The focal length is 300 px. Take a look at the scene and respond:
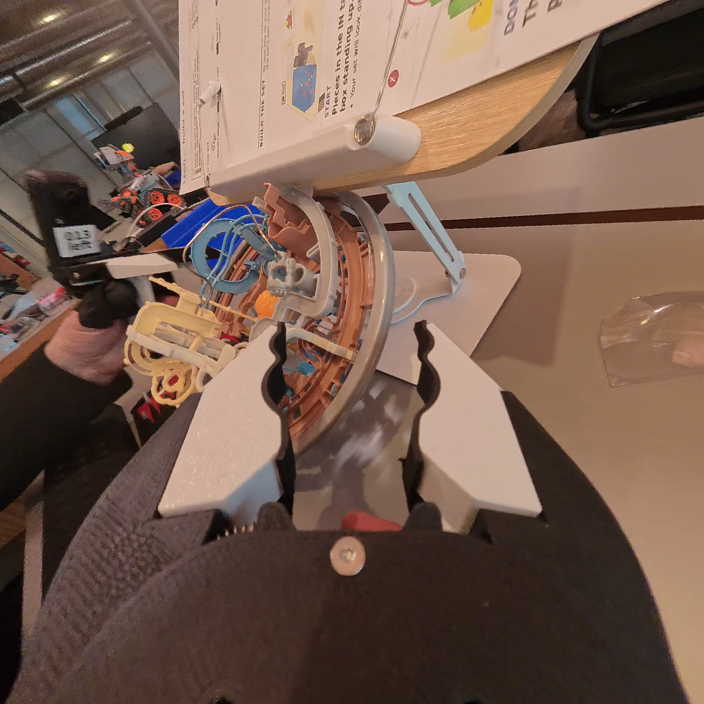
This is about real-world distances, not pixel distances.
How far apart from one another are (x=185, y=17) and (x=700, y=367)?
0.539 meters

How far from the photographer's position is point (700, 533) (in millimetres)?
134

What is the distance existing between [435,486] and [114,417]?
0.491m

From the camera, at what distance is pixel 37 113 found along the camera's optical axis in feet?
16.361

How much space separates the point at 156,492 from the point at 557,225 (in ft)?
1.232

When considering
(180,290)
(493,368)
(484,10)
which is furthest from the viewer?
(493,368)

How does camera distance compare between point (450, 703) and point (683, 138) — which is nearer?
point (450, 703)

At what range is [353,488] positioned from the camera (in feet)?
0.710

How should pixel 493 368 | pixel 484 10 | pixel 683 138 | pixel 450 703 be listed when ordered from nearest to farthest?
1. pixel 450 703
2. pixel 484 10
3. pixel 493 368
4. pixel 683 138

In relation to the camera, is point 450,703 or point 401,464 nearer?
point 450,703

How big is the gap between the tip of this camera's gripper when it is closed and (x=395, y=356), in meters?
0.133

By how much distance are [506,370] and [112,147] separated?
3.597 ft

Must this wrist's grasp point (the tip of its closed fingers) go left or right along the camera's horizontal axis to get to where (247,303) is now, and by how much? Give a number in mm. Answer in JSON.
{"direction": "left", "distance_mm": 85}

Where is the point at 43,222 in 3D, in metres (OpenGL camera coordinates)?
(-0.303, 0.127, -0.290)

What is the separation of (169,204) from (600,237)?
1026 millimetres

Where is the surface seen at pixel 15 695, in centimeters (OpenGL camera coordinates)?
(-4.5, -4.6, -3.9)

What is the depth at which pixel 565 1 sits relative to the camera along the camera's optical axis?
93 mm

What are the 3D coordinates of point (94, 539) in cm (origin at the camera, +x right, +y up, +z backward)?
(-4.8, -3.5, -5.5)

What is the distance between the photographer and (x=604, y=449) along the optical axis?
0.168 metres

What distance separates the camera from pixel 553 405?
0.639ft

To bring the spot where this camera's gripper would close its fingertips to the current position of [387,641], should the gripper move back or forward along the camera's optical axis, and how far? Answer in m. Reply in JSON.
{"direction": "back", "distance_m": 0.112}

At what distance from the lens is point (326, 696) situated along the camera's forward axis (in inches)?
1.44

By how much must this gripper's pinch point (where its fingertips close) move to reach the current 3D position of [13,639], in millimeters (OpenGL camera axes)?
(-296, -265, -105)

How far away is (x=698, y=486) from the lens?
0.144 meters

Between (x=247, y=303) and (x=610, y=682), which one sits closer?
(x=610, y=682)

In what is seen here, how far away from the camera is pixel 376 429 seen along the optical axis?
0.786ft

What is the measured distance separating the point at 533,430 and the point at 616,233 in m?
0.288
